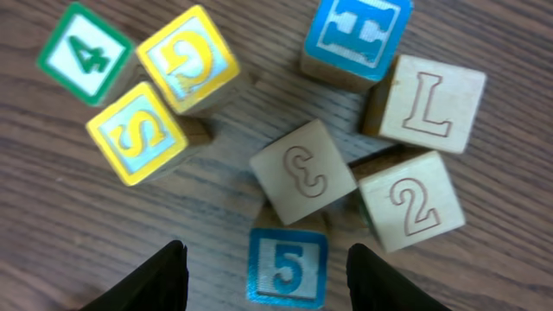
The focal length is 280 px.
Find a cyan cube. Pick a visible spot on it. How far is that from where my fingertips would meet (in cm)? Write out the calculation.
Where the fingertips would meet: at (273, 257), depth ~ 9.5 cm
Cyan cube: at (358, 27), depth ~ 9.7 cm
Forward = object depth - fingertip depth = 9.7 - 9.5 = 0.2 cm
Right of the fingertips ~ 2.9 cm
Down from the fingertips ~ -7.9 cm
Total distance = sqrt(forward**2 + right**2 + down**2) = sqrt(0.2**2 + 2.9**2 + (-7.9)**2) = 8.4 cm
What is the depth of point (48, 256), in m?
0.15
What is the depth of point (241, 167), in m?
0.13
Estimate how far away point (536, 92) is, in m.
0.12
